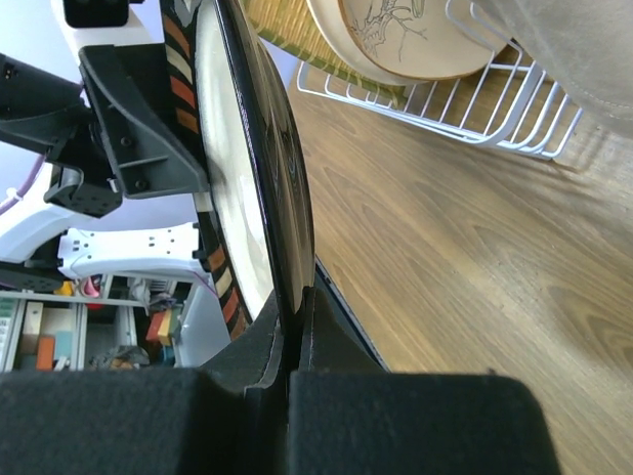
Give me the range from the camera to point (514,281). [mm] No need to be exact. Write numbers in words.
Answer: Three hundred forty-five millimetres
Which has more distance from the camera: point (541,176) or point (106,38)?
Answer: Point (541,176)
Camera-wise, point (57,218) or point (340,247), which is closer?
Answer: Point (57,218)
